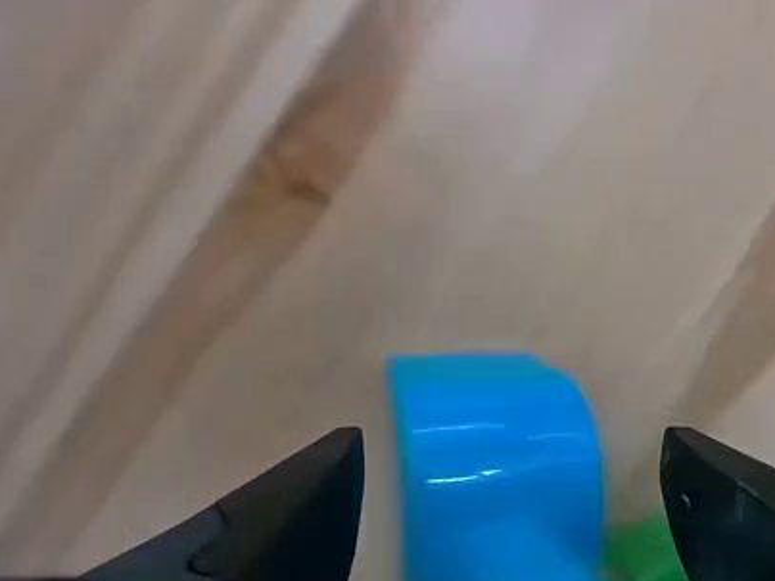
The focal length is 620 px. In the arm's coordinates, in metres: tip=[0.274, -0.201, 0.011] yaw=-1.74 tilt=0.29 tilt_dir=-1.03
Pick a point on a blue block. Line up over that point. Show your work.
Blue block: pixel (493, 503)
Where the gripper would land: (519, 458)
Error right in the picture ≈ -0.008 m
Error up in the picture ≈ -0.003 m
Picture right, in the arm's axes = (cos(yaw), sin(yaw)) = (cos(-1.74), sin(-1.74)) = (-0.168, -0.986)
Picture up, in the arm's axes = (-sin(yaw), cos(yaw)) = (0.986, -0.168)
Move = error right · picture right + error up · picture up = -0.008 · (-0.168, -0.986) + (-0.003) · (0.986, -0.168) = (-0.002, 0.008) m
New position = tip + move = (0.274, -0.201) + (-0.002, 0.008) = (0.272, -0.193) m
Distance to move = √((-0.002)² + 0.008²) = 0.008 m
Lined up already (within 0.02 m)? 0.008 < 0.02, so yes
